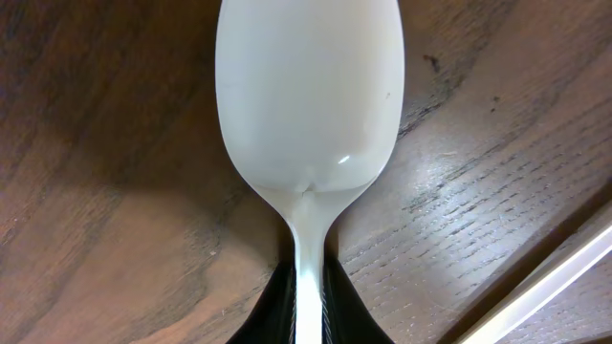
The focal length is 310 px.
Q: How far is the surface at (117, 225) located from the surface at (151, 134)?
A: about 1.3 in
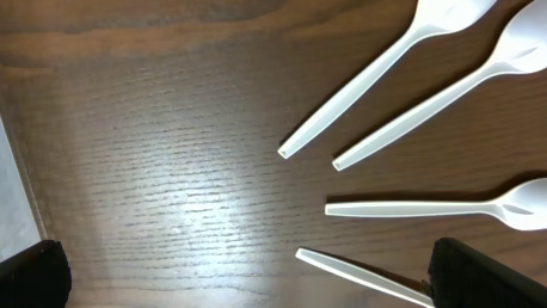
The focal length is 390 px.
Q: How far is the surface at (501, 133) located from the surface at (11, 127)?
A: about 11.8 in
